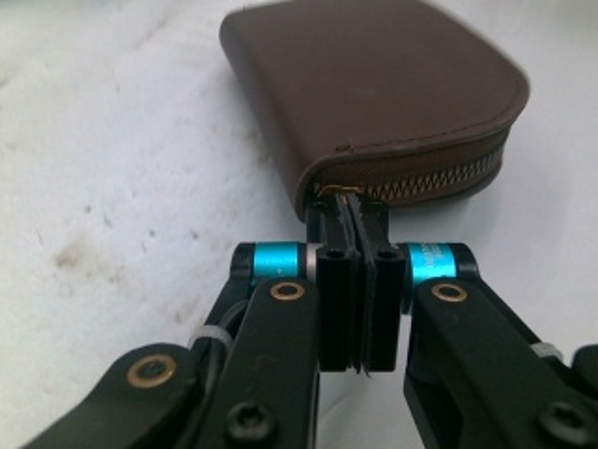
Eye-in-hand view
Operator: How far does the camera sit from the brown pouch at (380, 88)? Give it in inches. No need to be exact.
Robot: 5 in
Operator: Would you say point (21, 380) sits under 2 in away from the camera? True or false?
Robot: false
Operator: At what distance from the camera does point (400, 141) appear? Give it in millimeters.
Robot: 99 mm
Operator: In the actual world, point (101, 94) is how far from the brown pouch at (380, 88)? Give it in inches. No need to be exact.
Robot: 5 in
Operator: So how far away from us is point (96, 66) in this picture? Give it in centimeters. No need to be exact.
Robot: 18 cm
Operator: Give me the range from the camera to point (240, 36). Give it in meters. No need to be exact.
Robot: 0.15 m
